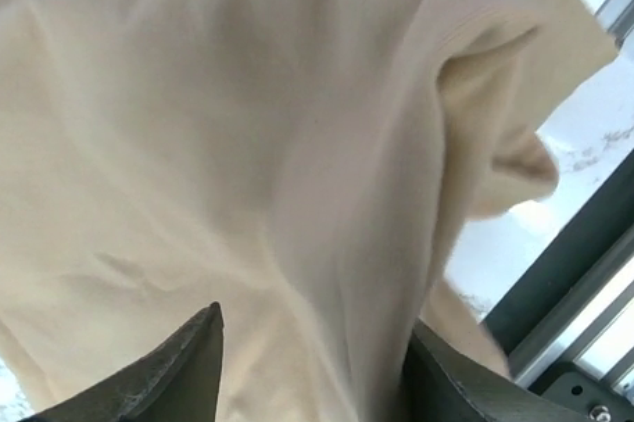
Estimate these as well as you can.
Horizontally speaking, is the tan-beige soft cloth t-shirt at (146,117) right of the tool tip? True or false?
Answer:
False.
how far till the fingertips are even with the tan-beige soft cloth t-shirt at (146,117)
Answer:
Approximately 2.9 in.
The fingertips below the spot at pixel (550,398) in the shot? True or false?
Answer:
False.
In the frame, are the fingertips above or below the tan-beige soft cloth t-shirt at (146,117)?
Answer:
Below.
